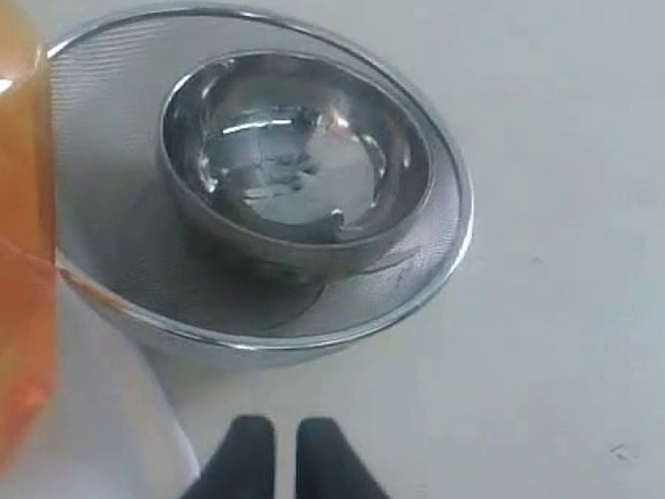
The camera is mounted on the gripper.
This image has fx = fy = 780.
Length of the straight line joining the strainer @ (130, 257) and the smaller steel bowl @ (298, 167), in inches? 4.0 in
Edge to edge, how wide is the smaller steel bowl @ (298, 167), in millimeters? 137 mm
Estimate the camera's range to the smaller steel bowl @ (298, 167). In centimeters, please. 42.1 cm
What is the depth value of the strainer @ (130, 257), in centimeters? 40.2 cm
